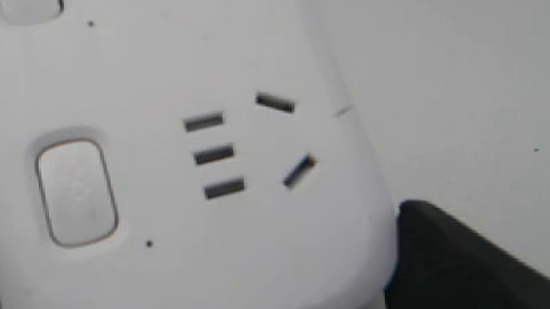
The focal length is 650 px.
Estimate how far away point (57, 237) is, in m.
0.097
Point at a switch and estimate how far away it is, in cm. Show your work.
Position in the image: (73, 176)
Opposite edges: (64, 144), (88, 242)
Apparent size = sqrt((88 - 64)^2 + (242 - 144)^2) = 101 px
Physical size ≈ 1.5 cm
Depth = focal length * physical size / apparent size = 650 * 1.5 / 101 = 9.7 cm
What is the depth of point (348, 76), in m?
0.154
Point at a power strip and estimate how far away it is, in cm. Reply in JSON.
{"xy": [188, 213], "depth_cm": 9.9}
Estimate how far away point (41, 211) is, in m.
0.098
